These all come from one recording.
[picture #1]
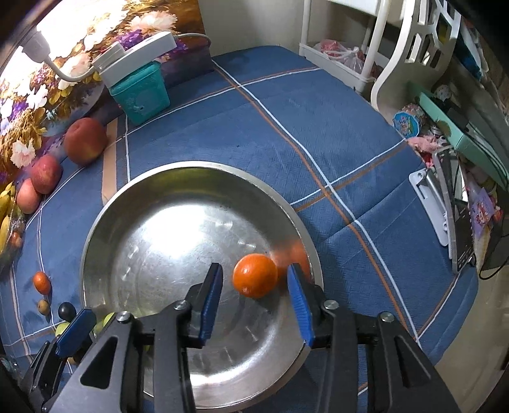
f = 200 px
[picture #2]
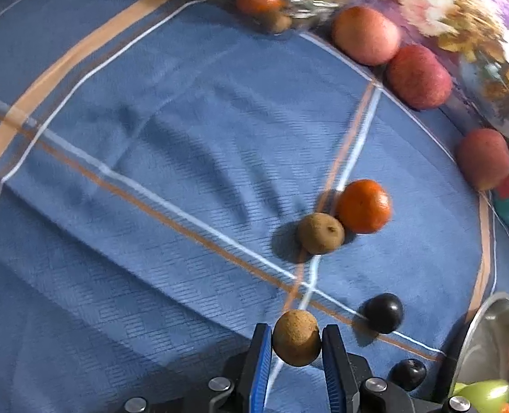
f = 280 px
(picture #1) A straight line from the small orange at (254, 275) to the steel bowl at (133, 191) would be 145 mm long.
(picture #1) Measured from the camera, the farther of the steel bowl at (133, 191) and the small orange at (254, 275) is the steel bowl.
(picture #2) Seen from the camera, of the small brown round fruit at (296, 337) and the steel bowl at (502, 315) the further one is the steel bowl.
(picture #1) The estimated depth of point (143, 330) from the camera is 62 mm.
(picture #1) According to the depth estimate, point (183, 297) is 164 mm from the camera.
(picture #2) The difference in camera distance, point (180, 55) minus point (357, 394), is 122 mm.
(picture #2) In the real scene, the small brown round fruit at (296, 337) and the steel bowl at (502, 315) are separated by 294 mm, point to point.
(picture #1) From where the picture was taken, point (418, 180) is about 195 mm away.
